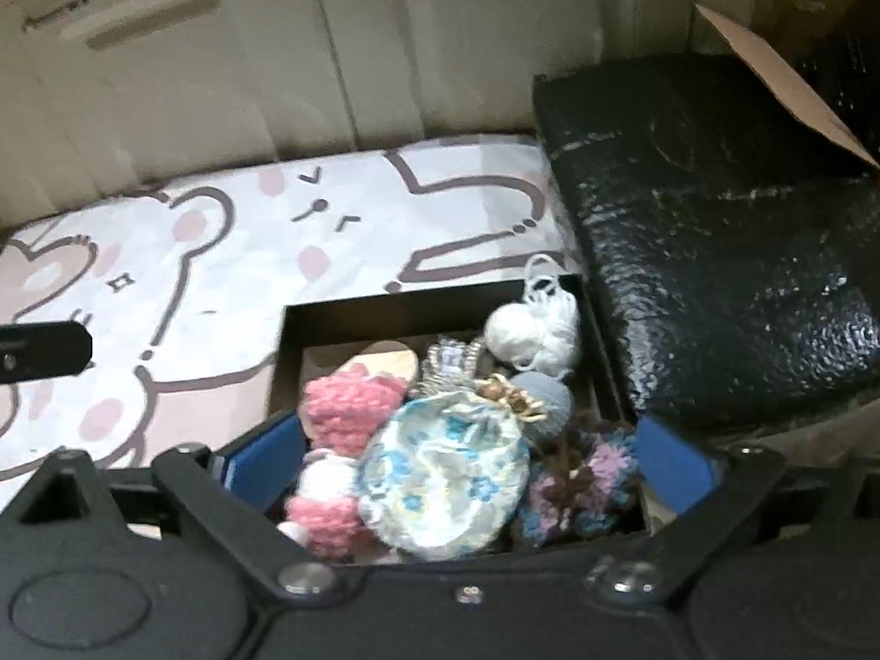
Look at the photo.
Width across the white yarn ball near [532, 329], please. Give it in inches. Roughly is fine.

Edge to edge, the white yarn ball near [532, 329] spans 2 in.

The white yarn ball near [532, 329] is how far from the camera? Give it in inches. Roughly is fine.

From where the picture was taken, the white yarn ball near [532, 329] is about 13 in away.

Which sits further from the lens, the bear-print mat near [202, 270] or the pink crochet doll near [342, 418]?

Seen from the camera, of the pink crochet doll near [342, 418] and the bear-print mat near [202, 270] the further one is the bear-print mat.

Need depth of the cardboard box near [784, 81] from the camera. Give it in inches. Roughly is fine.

The depth of the cardboard box near [784, 81] is 15 in.

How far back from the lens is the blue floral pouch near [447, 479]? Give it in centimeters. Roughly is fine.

From the viewpoint of this photo, the blue floral pouch near [447, 479] is 26 cm away.

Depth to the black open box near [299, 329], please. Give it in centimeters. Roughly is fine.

The camera sees the black open box near [299, 329] at a depth of 36 cm.

